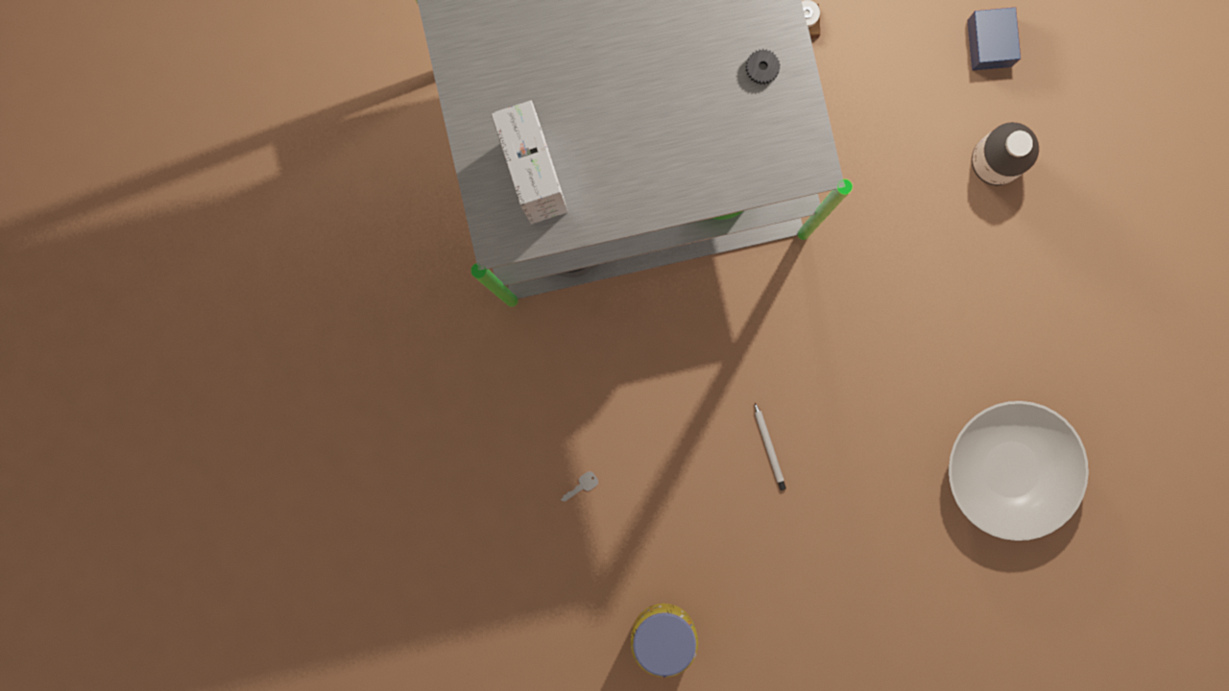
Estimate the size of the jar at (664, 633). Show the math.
Physical span ≈ 9.0 cm
Opposite edges: (664, 604), (664, 677)
Span in the image = 677 − 604 = 73 px
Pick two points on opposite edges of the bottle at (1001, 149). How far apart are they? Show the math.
Physical span ≈ 6.3 cm
Opposite edges: (989, 133), (1020, 174)
Span in the image = √((1020 − 989)² + (174 − 133)²) = 51 px
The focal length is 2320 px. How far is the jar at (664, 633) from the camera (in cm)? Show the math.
Distance = focal length × physical span / span in the image = 2320 × 9.0 / 73 = 286.0 cm
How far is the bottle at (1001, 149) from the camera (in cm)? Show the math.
Distance = focal length × physical span / span in the image = 2320 × 6.3 / 51 = 286.6 cm
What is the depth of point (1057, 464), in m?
2.971
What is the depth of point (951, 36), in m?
3.004
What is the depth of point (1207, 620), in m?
2.977
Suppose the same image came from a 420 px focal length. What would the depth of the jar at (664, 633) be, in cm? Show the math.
Distance = focal length × physical span / span in the image = 420 × 9.0 / 73 = 51.8 cm
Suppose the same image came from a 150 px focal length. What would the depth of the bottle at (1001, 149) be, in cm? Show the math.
Distance = focal length × physical span / span in the image = 150 × 6.3 / 51 = 18.5 cm
